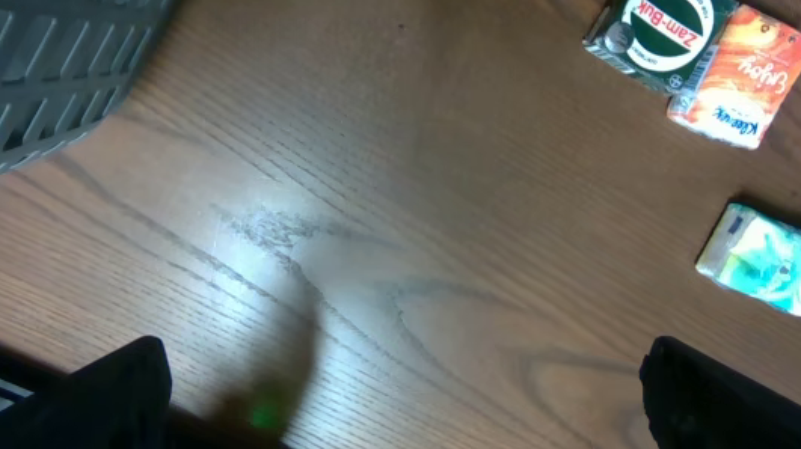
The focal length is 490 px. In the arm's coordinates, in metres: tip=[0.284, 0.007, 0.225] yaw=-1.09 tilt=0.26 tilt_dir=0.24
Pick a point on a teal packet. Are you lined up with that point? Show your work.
Teal packet: at (765, 259)
Where the gripper would land: (378, 172)
Error right in the image ≈ 0.253 m
Error up in the image ≈ -0.052 m
Image right, in the arm's axes = (cos(yaw), sin(yaw)) = (cos(-1.09), sin(-1.09)) = (0.462, -0.887)
Image up, in the arm's axes = (-sin(yaw), cos(yaw)) = (0.887, 0.462)
Move = error right × image right + error up × image up = 0.253 × (0.462, -0.887) + (-0.052) × (0.887, 0.462) = (0.071, -0.248) m
Target = tip + move = (0.284, 0.007) + (0.071, -0.248) = (0.355, -0.241) m
Length of the move = √(0.071² + (-0.248)²) = 0.258 m
Lined up (within 0.02 m)? 0.258 ≥ 0.02, so no
